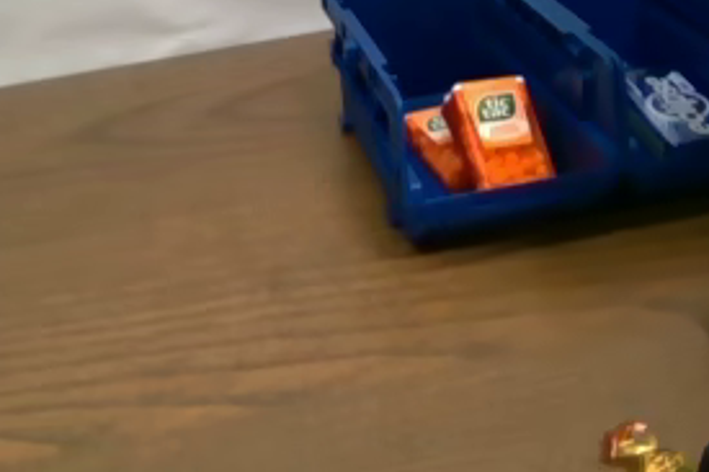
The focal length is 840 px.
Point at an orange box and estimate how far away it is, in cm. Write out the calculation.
Location: (491, 119)
Opposite edges: (478, 81), (515, 183)
Apparent size = √((515 - 478)² + (183 - 81)²) = 109 px
Real size ≈ 5.3 cm
Distance from the camera = focal length · real size / apparent size = 840 · 5.3 / 109 = 40.8 cm
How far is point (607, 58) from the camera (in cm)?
35.7
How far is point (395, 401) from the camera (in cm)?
31.9
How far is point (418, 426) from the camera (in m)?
0.307
